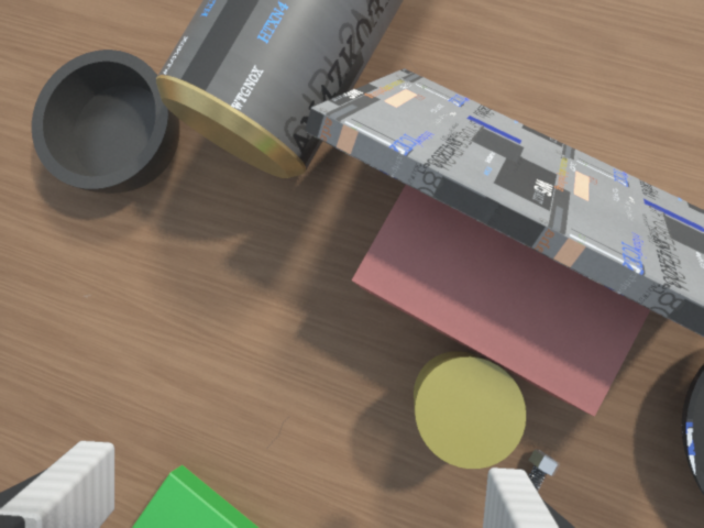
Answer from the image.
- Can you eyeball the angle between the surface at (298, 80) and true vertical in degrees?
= 44
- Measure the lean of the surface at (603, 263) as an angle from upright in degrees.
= 51
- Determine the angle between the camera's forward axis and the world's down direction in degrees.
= 10
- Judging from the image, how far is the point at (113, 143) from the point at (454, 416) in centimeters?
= 16.0
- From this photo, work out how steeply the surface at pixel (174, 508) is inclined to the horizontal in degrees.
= 0
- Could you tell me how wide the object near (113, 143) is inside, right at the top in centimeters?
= 4.4
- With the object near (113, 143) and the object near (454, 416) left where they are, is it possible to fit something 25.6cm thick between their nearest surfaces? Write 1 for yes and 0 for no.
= 0
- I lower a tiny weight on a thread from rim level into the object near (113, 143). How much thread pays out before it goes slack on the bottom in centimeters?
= 1.4
